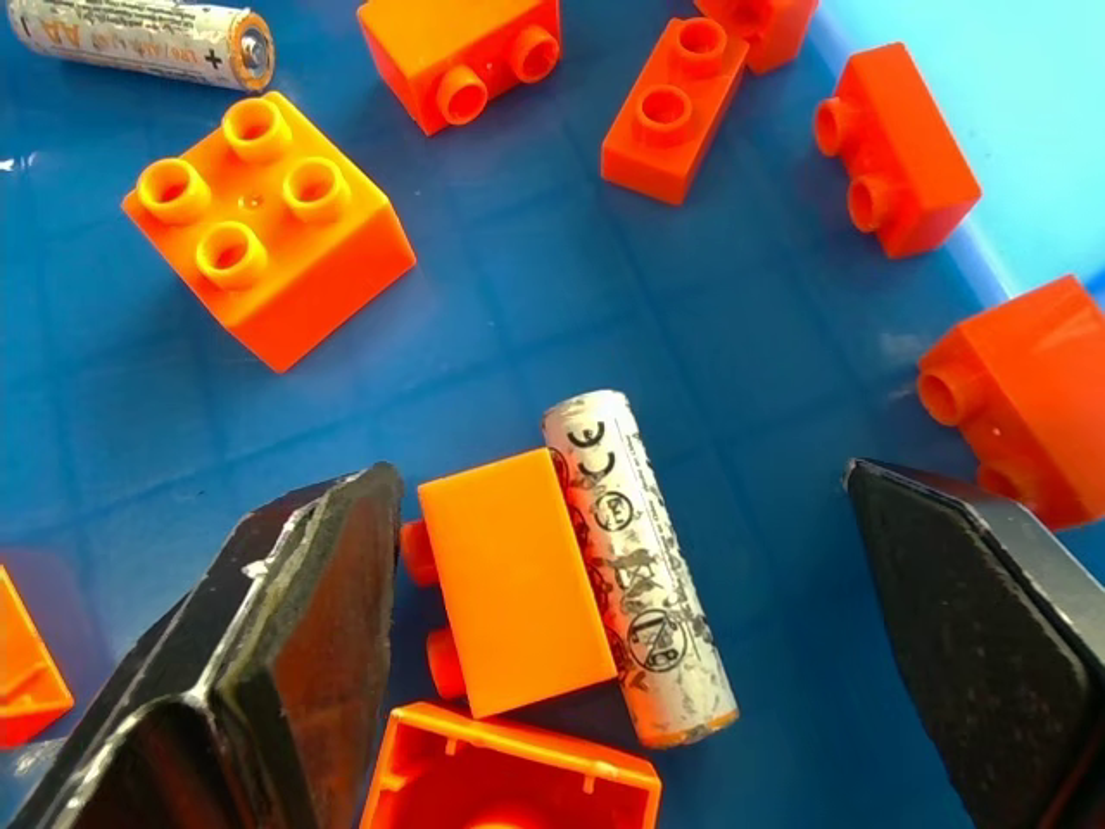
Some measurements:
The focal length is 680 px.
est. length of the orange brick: 1.2 inches
